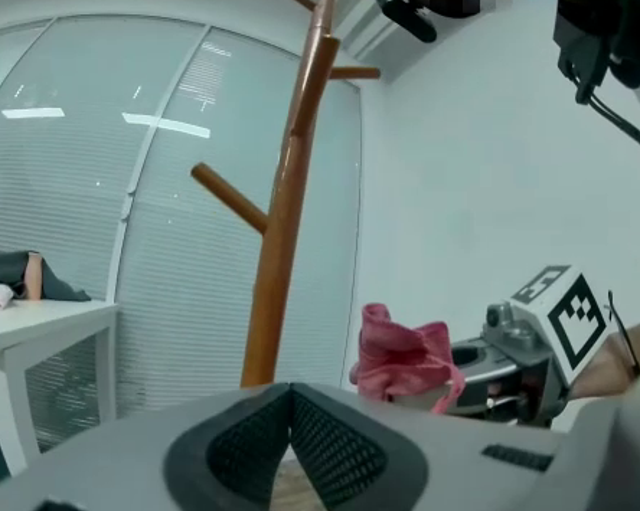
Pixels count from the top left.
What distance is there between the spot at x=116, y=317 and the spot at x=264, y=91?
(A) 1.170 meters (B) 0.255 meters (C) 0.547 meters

(A) 1.170 meters

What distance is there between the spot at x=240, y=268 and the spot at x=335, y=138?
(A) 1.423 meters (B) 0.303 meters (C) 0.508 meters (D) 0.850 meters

(D) 0.850 meters

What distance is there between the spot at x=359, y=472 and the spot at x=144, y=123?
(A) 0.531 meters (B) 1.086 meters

(B) 1.086 meters

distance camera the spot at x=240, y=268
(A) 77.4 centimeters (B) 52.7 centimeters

(A) 77.4 centimeters

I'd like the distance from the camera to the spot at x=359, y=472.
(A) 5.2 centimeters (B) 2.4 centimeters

(A) 5.2 centimeters

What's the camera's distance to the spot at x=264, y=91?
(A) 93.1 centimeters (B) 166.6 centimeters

(A) 93.1 centimeters

